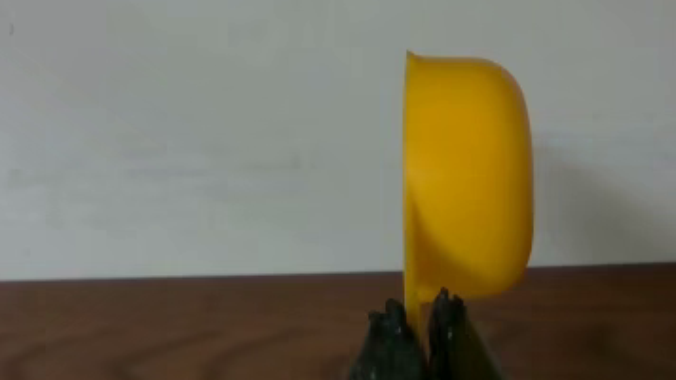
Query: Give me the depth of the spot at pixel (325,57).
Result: Around 46.0 cm
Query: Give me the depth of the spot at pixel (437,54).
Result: Around 44.1 cm
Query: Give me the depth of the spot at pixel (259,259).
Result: Around 62.8 cm
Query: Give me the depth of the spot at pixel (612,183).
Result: Around 49.4 cm
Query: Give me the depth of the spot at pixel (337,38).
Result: Around 44.7 cm
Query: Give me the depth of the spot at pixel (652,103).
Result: Around 43.7 cm
